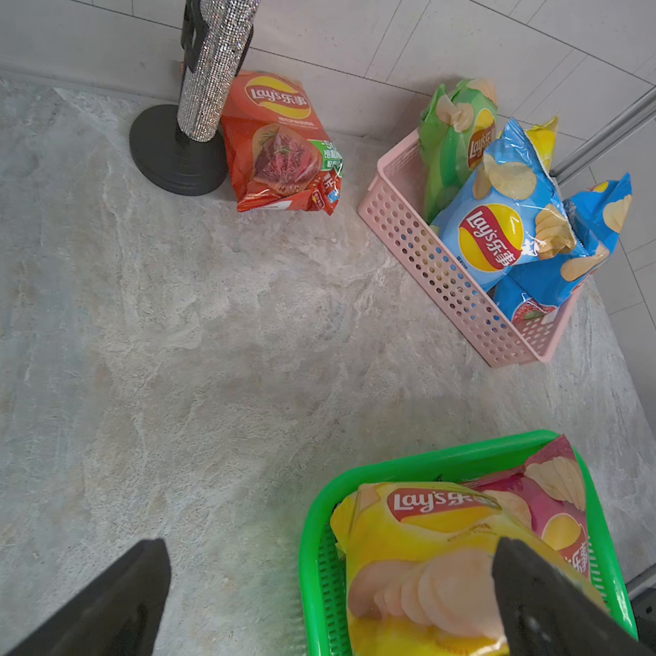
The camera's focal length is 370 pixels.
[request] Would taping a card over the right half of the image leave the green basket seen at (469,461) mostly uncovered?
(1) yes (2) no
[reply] 2
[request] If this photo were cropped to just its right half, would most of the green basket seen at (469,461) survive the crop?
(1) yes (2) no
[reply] 1
